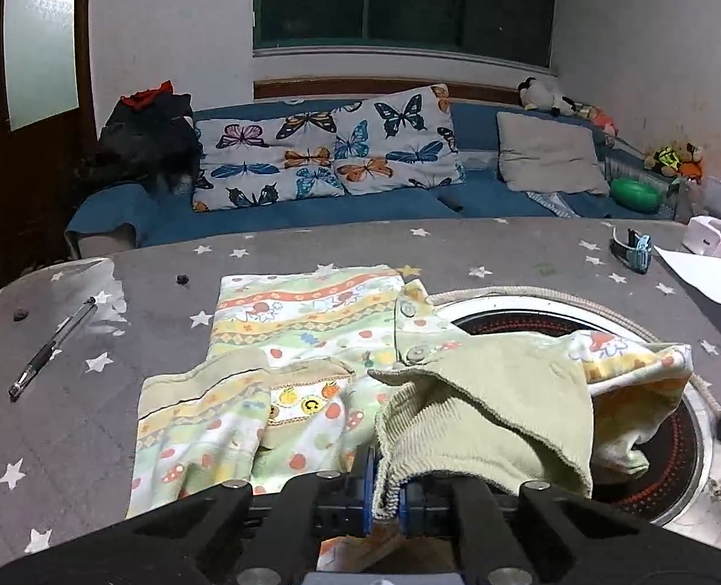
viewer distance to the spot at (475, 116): 1.92m
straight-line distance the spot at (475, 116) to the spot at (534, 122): 0.31m
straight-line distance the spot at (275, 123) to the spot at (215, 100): 0.37m
